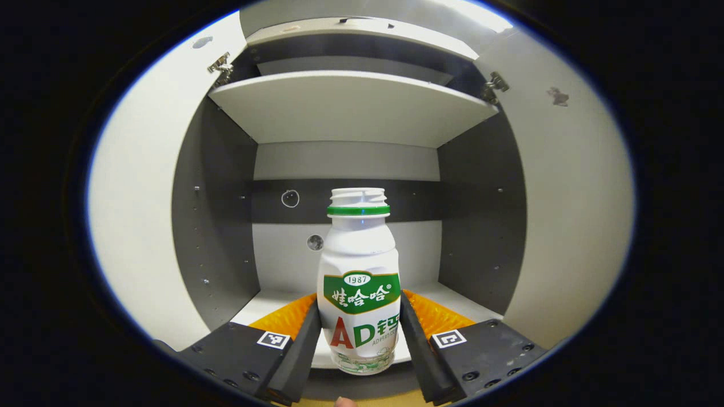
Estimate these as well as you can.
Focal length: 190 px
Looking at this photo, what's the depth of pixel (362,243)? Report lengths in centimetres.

9.7 cm

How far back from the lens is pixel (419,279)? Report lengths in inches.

17.9 in

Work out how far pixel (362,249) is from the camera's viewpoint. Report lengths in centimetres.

9.5 cm

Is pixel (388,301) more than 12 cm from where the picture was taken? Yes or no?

no

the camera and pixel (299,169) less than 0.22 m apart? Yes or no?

no

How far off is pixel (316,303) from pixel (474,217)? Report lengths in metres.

0.362 m

